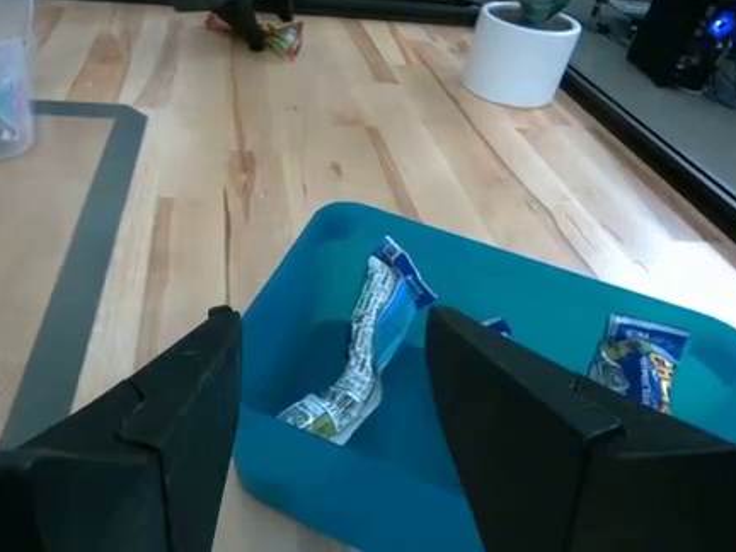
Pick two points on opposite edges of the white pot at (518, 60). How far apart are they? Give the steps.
Actual span ≈ 8.9 cm
Edge pixels: (472, 43), (565, 67)
Apparent span = √((565 - 472)² + (67 - 43)²) = 96 px
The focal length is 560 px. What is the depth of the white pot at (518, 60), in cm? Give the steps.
Depth = focal length · actual span / apparent span = 560 · 8.9 / 96 = 51.9 cm
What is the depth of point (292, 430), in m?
0.18
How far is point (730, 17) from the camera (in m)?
2.87
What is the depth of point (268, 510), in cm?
21.2
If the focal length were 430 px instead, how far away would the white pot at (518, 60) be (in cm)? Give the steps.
Depth = focal length · actual span / apparent span = 430 · 8.9 / 96 = 39.9 cm
